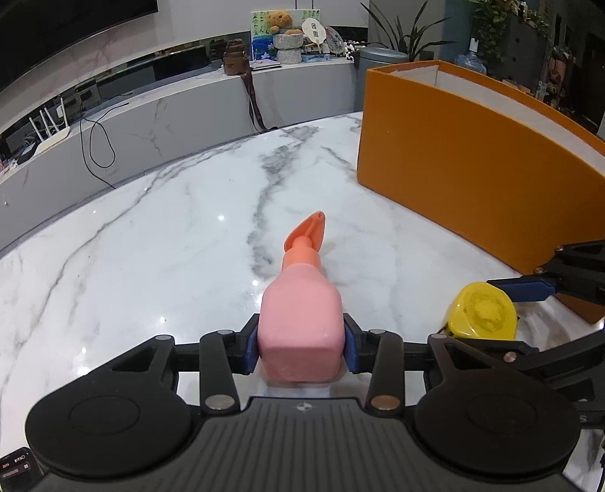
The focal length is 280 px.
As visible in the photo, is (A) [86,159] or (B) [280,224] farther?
(A) [86,159]

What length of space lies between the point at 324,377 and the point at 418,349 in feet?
0.168

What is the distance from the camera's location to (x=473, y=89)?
0.953ft

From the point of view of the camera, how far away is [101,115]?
2.893ft

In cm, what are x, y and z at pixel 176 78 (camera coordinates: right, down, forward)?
(-64.4, -86.9, 111.9)

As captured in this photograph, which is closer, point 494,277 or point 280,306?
point 280,306

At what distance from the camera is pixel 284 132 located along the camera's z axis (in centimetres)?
36.5

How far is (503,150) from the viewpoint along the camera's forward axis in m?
0.160

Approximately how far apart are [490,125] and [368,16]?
1.740 meters

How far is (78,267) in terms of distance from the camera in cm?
21.2

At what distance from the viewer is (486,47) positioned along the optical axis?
151.0 cm

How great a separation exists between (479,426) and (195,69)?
5.205 feet

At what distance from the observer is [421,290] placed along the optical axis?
0.193 m

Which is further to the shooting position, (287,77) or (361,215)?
(287,77)

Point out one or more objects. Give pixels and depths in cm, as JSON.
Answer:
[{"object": "pink pump bottle", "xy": [300, 321], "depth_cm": 11.6}, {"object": "marble tabletop", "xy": [159, 242], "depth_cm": 23.0}]

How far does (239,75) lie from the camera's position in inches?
40.58

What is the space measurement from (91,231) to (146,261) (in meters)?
0.107

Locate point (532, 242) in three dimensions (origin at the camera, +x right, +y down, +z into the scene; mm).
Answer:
(189, -8, 179)
